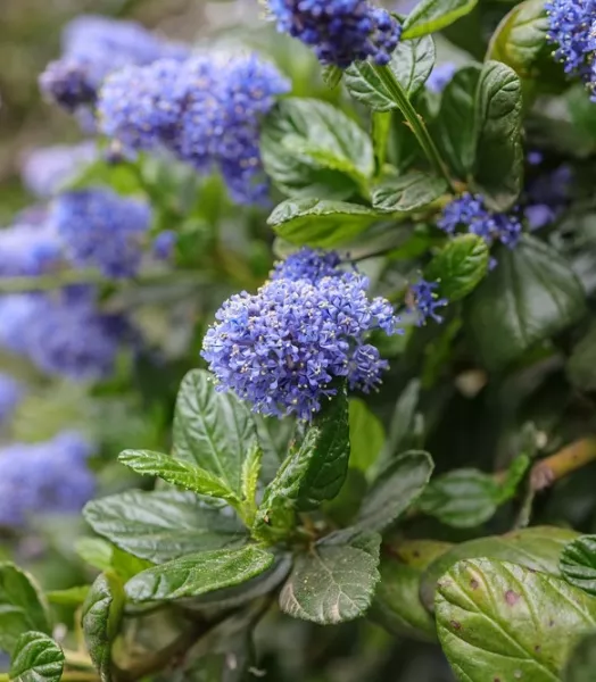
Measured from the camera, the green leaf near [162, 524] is 11 inches away.
